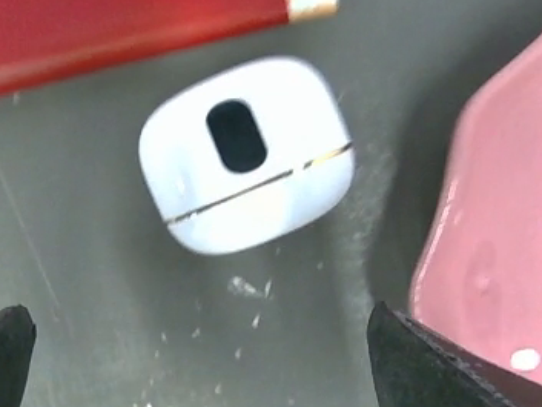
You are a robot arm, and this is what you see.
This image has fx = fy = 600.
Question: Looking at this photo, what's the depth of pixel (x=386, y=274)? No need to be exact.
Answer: The range from the camera to pixel (x=386, y=274) is 18 centimetres.

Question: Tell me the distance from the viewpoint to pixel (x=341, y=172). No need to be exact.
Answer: The z-distance from the camera to pixel (x=341, y=172) is 16 centimetres.

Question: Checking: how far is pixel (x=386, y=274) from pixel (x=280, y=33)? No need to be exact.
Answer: The vector from pixel (x=386, y=274) to pixel (x=280, y=33) has a length of 8 centimetres.

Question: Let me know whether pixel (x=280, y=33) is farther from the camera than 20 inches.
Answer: no

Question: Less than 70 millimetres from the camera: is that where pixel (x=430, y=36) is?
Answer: no

